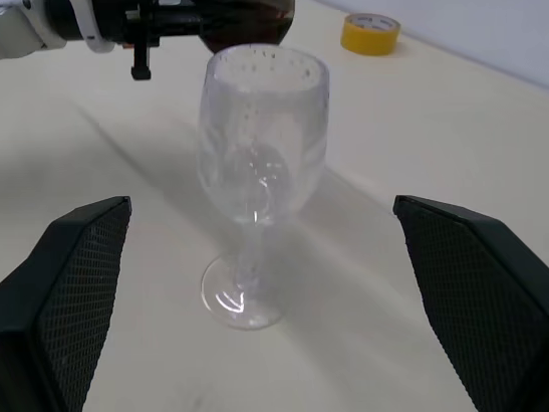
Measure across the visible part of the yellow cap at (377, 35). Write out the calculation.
Physical size ≈ 8.5 cm
Opposite edges: (343, 30), (397, 39)
Apparent size = √((397 - 343)² + (39 - 30)²) = 55 px
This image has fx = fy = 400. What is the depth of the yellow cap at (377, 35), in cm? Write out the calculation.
Depth = focal length · physical size / apparent size = 400 · 8.5 / 55 = 61.8 cm
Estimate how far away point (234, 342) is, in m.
0.265
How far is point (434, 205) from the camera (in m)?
0.089
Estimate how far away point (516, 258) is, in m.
0.066
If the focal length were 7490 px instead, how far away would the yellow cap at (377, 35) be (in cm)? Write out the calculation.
Depth = focal length · physical size / apparent size = 7490 · 8.5 / 55 = 1157.5 cm
